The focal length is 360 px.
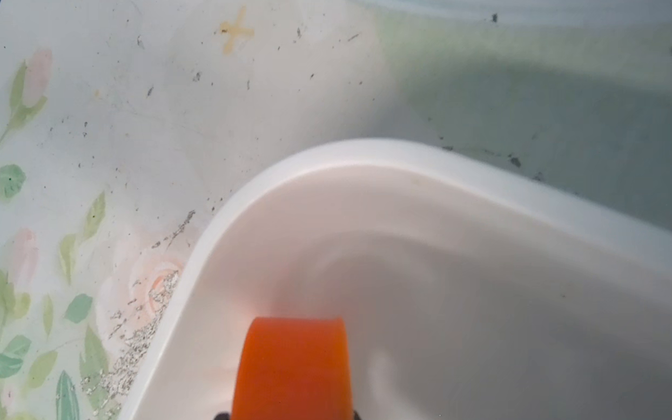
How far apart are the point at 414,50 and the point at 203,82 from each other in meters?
0.11

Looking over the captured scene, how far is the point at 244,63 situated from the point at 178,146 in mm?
56

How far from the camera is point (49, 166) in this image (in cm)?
23.6

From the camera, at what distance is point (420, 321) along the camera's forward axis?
13.5cm

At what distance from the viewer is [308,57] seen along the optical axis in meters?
0.17

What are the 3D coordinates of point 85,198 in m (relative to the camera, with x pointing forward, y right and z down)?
(0.216, -0.165, -0.007)

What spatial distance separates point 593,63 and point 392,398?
4.85 inches

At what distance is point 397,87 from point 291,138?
4.9cm

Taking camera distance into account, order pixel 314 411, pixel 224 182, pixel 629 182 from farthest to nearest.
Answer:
pixel 224 182 > pixel 629 182 > pixel 314 411

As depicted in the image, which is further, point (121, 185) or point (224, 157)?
point (121, 185)

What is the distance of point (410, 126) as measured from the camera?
15.1cm

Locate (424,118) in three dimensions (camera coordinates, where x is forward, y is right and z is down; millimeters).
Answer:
(149, 33, -33)

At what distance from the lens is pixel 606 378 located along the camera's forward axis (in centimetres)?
11.7

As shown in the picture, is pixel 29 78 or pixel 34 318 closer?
pixel 34 318

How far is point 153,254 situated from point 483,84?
0.17 m

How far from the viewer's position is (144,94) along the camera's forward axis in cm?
20.9

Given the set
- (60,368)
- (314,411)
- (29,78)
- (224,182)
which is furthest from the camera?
(29,78)

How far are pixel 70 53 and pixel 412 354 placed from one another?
296mm

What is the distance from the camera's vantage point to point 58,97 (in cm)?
24.4

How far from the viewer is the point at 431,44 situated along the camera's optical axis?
15.3cm

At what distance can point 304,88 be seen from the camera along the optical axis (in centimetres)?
17.0

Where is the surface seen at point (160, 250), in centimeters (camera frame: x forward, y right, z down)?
(18.7, -9.7, 2.1)

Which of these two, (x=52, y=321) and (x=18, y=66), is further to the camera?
(x=18, y=66)
